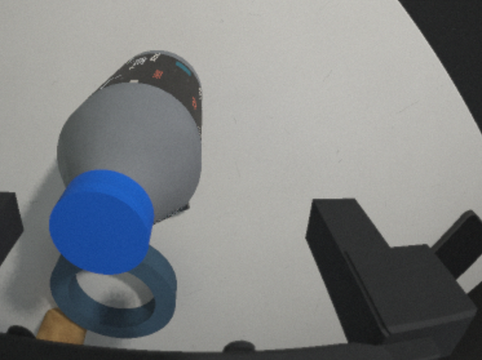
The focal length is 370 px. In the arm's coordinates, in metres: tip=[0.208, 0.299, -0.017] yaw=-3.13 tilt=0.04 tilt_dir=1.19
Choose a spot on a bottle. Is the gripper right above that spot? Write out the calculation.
Bottle: pixel (136, 148)
Where the gripper would land: (164, 188)
Error right in the image ≈ -0.009 m
Error up in the image ≈ 0.013 m
Image right, in the arm's axes = (cos(yaw), sin(yaw)) = (cos(-3.13), sin(-3.13)) = (-1.000, -0.012)
Image up, in the arm's axes = (-sin(yaw), cos(yaw)) = (0.012, -1.000)
Move = error right × image right + error up × image up = -0.009 × (-1.000, -0.012) + 0.013 × (0.012, -1.000) = (0.009, -0.013) m
Goal = tip + move = (0.208, 0.299) + (0.009, -0.013) = (0.217, 0.286) m
Distance to move = √(0.009² + (-0.013)²) = 0.016 m
Lined up (within 0.02 m)? 0.016 < 0.02, so yes
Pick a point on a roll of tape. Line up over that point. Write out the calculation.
Roll of tape: pixel (113, 316)
Where the gripper would land: (164, 188)
Error right in the image ≈ -0.065 m
Error up in the image ≈ -0.209 m
Image right, in the arm's axes = (cos(yaw), sin(yaw)) = (cos(-3.13), sin(-3.13)) = (-1.000, -0.012)
Image up, in the arm's axes = (-sin(yaw), cos(yaw)) = (0.012, -1.000)
Move = error right × image right + error up × image up = -0.065 × (-1.000, -0.012) + (-0.209) × (0.012, -1.000) = (0.062, 0.210) m
Goal = tip + move = (0.208, 0.299) + (0.062, 0.210) = (0.270, 0.509) m
Distance to move = √(0.062² + 0.210²) = 0.219 m
Lined up already (within 0.02 m)? 0.219 ≥ 0.02, so no
